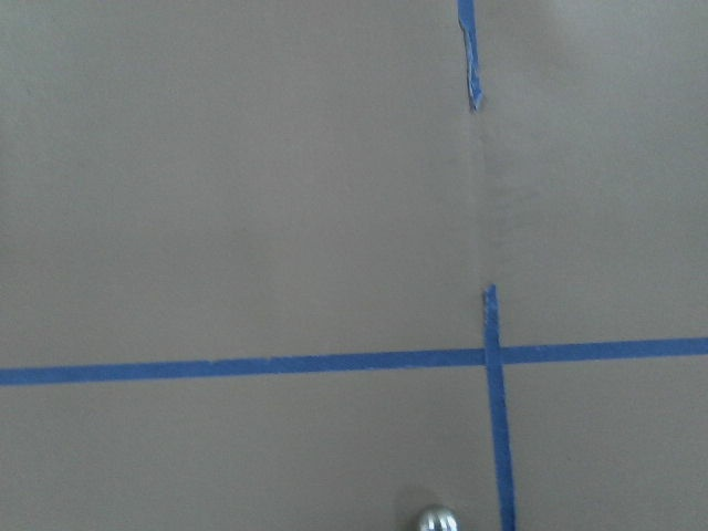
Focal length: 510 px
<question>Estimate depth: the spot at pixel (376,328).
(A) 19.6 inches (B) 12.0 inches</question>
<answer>B</answer>
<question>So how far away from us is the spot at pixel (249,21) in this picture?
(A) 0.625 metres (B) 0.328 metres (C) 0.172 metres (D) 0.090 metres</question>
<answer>B</answer>
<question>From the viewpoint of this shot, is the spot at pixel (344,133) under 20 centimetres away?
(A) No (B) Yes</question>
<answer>A</answer>
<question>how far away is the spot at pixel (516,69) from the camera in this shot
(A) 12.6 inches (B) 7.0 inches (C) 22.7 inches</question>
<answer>A</answer>
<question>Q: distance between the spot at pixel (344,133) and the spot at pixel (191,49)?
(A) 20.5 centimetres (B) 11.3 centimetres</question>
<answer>B</answer>
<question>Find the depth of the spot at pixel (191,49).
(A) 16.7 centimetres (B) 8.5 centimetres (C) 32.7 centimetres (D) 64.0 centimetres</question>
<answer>C</answer>
